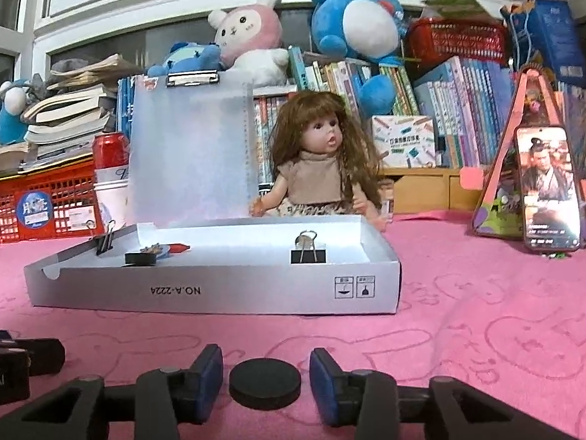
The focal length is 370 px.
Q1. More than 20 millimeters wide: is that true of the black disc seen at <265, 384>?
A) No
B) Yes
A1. B

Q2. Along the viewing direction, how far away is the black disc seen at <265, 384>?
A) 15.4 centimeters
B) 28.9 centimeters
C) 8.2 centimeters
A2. A

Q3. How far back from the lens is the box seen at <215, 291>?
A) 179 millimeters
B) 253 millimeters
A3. B

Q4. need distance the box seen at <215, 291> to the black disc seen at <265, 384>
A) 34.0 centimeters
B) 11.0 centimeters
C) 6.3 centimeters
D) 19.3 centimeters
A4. B

